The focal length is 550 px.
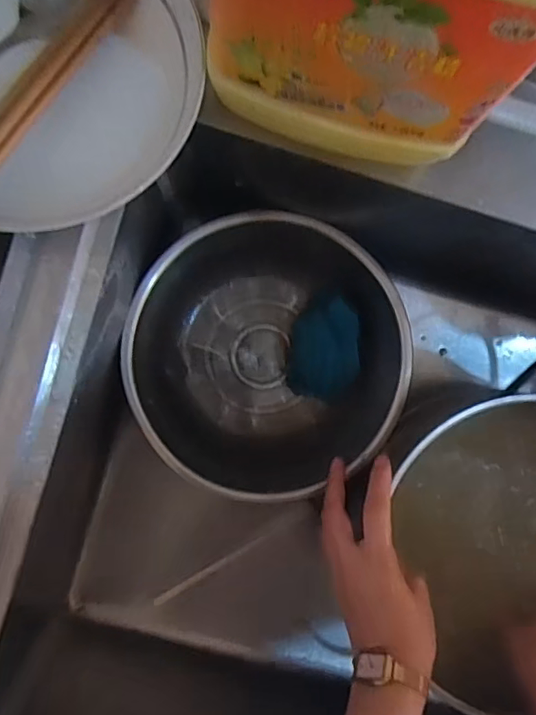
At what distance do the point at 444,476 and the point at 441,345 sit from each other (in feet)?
0.498

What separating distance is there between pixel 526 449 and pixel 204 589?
0.326m

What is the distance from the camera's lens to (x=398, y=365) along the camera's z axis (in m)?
0.485

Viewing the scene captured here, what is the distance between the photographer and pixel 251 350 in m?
0.538

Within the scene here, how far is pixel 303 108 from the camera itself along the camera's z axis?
0.936 feet

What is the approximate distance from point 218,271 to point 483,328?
0.270m

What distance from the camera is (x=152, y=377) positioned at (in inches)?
19.61

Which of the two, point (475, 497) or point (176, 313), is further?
point (176, 313)

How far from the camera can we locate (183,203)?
45.6 cm

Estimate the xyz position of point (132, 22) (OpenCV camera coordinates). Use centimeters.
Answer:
(-7.8, -19.3, 31.8)

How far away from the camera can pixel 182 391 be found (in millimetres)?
518

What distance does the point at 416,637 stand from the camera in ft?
1.250

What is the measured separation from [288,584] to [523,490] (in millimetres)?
241

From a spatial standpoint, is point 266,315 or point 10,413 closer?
point 10,413

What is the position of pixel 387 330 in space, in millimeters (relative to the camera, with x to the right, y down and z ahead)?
(106, -24, 489)

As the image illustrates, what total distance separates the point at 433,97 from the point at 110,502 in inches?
16.65

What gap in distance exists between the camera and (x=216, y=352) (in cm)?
52.9

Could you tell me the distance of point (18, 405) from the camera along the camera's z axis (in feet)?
1.057

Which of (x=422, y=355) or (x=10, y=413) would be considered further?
(x=422, y=355)

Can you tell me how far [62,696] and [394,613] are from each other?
259 mm

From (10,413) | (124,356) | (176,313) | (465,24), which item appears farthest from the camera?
(176,313)

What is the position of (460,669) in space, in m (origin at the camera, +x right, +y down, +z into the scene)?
(0.174, 0.282, 0.499)

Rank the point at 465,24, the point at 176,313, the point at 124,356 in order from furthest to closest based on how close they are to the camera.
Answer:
the point at 176,313, the point at 124,356, the point at 465,24
